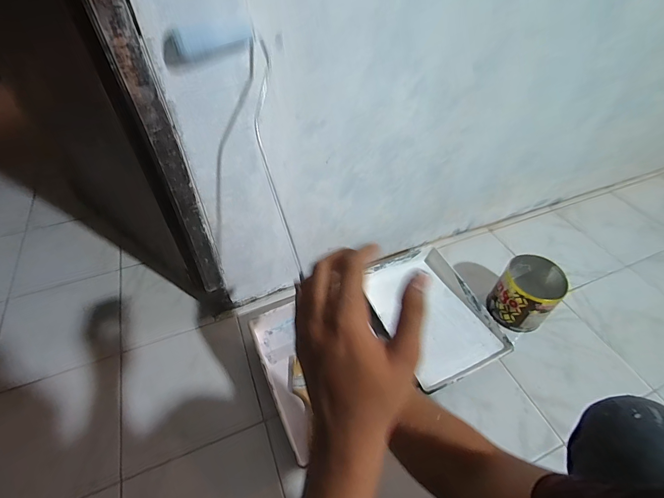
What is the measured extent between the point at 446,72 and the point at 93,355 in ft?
3.721

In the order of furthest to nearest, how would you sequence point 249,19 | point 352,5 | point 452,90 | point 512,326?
point 512,326
point 452,90
point 352,5
point 249,19

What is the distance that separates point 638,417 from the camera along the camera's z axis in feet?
1.354

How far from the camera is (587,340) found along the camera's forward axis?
1002mm

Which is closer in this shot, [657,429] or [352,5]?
[657,429]

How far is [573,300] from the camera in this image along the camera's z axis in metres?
1.077

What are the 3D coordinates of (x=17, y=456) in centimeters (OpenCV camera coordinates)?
(-68.6, 45.3, 73.8)

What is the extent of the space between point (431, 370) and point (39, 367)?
1.032 meters

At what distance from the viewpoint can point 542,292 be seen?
0.989 meters

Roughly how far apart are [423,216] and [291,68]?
2.153ft

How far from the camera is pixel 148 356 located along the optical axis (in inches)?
35.91

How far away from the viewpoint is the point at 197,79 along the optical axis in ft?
1.798

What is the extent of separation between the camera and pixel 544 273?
96.8 cm

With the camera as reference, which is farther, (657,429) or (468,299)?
(468,299)

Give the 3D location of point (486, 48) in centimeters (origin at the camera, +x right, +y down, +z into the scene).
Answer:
(33.9, -43.8, 73.7)

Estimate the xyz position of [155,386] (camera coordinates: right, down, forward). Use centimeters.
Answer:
(-44.7, 34.8, 85.7)

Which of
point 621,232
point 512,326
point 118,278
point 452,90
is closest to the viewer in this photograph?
point 452,90

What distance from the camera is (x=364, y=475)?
0.794ft

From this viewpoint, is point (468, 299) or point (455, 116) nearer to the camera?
point (455, 116)

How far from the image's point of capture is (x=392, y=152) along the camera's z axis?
85.1cm

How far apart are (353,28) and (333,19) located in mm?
40

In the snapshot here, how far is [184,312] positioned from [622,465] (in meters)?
0.988

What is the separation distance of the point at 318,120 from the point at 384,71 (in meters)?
0.160
